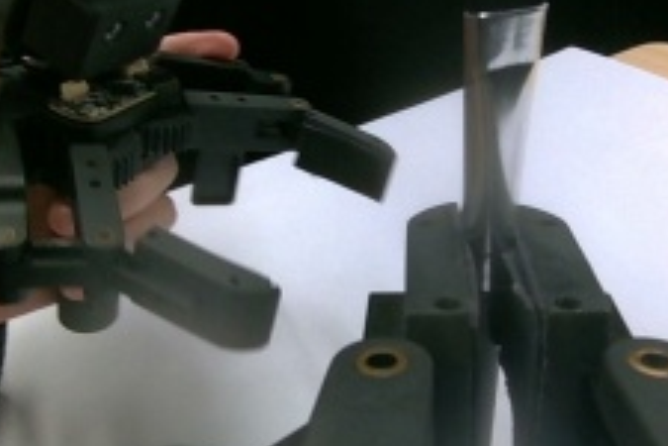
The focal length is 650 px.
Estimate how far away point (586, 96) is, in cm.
51.4
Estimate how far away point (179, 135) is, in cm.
23.4
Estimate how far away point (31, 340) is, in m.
0.37
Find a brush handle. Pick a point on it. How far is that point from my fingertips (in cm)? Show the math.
Where the fingertips would meet: pixel (477, 256), depth ≈ 11.2 cm
Brush handle: pixel (503, 34), depth ≈ 8.3 cm
Ahead = object depth − fingertip depth = 8.3 − 11.2 = -2.9 cm
Right of the fingertips ≈ 0.1 cm
Down from the fingertips ≈ -3.0 cm
Distance = √(ahead² + right² + down²) = √((-2.9)² + 0.1² + (-3.0)²) = 4.2 cm
